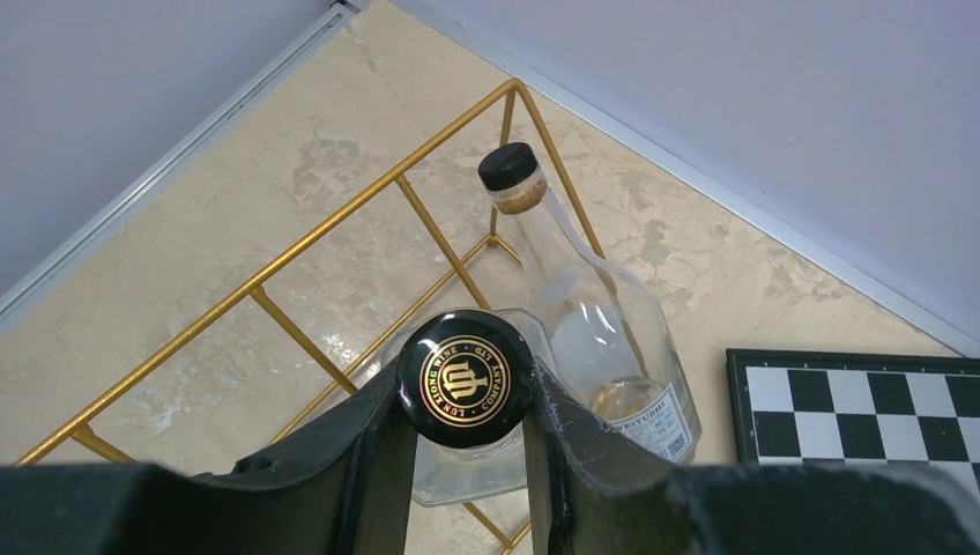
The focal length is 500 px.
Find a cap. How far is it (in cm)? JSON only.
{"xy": [463, 363], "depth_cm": 11.5}
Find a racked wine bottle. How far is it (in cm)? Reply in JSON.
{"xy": [593, 305], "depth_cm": 27.6}
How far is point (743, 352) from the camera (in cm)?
41.7
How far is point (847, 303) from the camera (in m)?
0.46
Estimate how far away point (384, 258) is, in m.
0.45
